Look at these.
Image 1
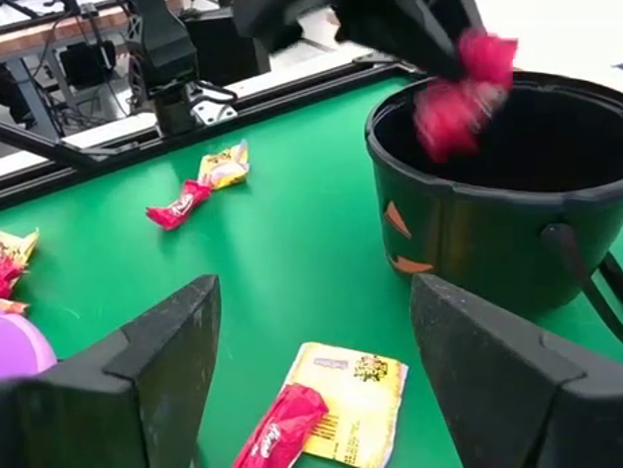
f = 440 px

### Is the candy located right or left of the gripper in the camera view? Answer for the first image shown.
Left.

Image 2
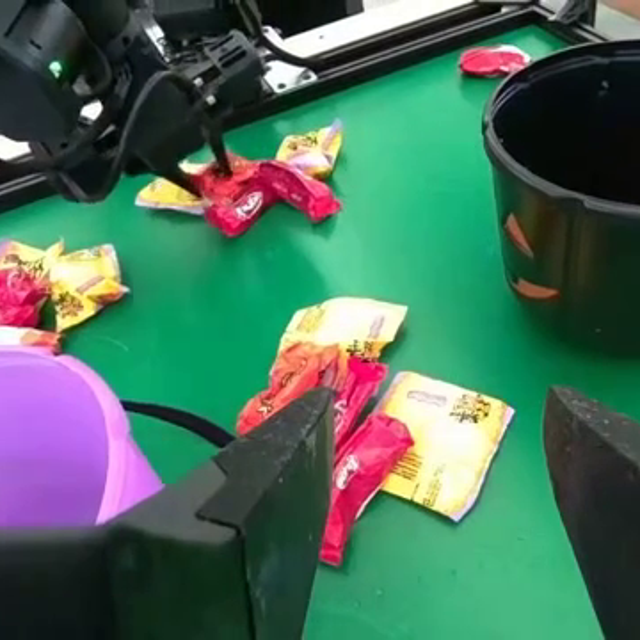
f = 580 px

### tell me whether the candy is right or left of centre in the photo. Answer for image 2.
Right.

